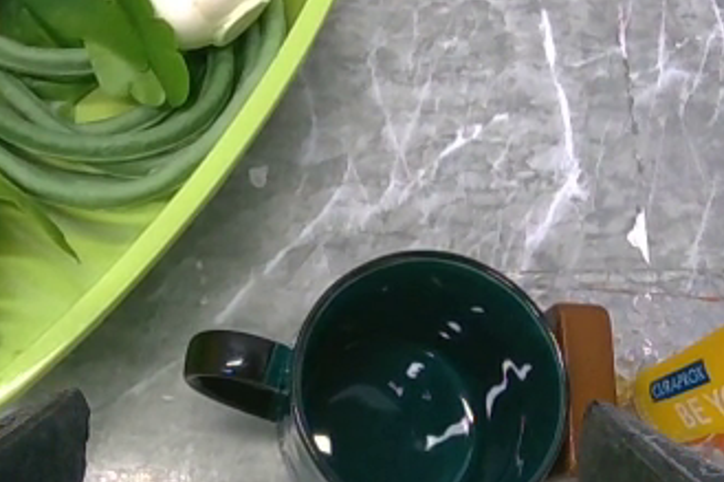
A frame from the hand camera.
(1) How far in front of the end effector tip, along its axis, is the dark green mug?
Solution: approximately 11.2 centimetres
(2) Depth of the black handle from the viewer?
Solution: approximately 27.3 centimetres
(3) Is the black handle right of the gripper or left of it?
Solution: left
